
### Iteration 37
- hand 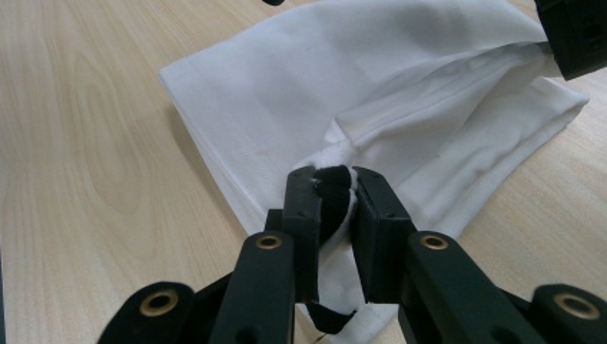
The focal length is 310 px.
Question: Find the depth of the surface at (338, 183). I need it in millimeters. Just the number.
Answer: 94

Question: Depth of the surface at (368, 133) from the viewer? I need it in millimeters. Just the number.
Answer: 128

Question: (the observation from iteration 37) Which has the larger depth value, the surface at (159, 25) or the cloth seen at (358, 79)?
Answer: surface at (159, 25)


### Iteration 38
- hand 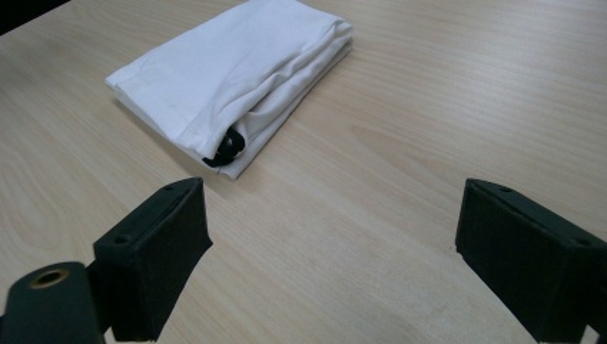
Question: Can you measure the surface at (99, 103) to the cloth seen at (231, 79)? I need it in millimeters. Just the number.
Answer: 153

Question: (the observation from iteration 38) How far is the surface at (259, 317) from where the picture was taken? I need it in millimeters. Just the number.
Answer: 163

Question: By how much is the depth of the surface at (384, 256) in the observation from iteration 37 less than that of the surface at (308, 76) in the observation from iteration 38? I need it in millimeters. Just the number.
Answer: 177

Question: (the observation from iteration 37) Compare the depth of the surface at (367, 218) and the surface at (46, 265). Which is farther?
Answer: surface at (46, 265)

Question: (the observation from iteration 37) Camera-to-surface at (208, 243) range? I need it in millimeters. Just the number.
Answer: 145

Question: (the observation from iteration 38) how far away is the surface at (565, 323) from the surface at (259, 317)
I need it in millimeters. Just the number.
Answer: 133

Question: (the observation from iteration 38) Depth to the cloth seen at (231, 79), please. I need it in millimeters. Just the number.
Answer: 245

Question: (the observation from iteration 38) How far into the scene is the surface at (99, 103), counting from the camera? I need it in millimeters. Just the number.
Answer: 302

